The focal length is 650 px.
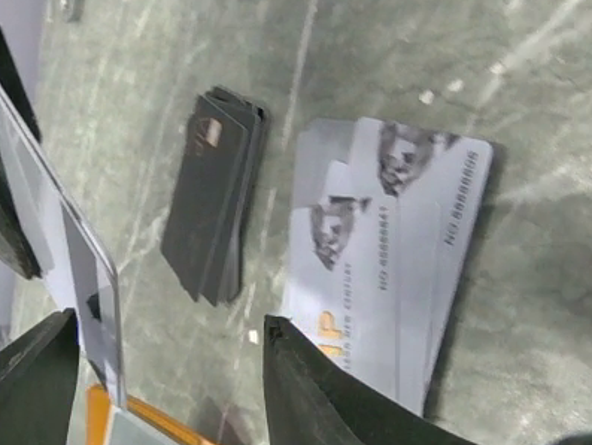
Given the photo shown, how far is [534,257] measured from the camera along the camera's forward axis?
16.4cm

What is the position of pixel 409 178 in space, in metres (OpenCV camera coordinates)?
(0.032, -0.013, 0.195)

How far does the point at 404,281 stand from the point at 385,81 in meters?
0.064

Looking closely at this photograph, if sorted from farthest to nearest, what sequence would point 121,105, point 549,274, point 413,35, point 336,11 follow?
point 121,105, point 336,11, point 413,35, point 549,274

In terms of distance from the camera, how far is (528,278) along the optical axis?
0.165 metres

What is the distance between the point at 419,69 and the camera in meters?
0.199

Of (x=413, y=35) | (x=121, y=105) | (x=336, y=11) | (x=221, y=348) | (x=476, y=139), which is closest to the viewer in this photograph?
(x=476, y=139)

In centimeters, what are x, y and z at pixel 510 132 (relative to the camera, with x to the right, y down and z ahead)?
(5.2, -2.2, 17.3)

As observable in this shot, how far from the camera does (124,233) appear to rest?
1.334 feet

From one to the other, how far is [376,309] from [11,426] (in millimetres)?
130

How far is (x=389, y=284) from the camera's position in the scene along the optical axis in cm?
19.6

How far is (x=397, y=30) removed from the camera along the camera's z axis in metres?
0.209

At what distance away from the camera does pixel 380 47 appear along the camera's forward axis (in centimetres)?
21.4

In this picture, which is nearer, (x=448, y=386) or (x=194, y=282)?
(x=448, y=386)

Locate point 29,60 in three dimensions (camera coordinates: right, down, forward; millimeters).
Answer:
(-292, -178, 678)

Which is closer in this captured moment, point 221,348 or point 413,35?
point 413,35

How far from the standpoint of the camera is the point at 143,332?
0.367 metres

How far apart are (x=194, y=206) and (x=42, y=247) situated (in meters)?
0.134

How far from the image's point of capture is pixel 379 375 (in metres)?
0.198

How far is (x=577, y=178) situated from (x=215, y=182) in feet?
0.540

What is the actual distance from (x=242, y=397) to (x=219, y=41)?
165 mm

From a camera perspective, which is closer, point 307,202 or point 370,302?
point 370,302

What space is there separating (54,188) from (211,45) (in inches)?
6.76
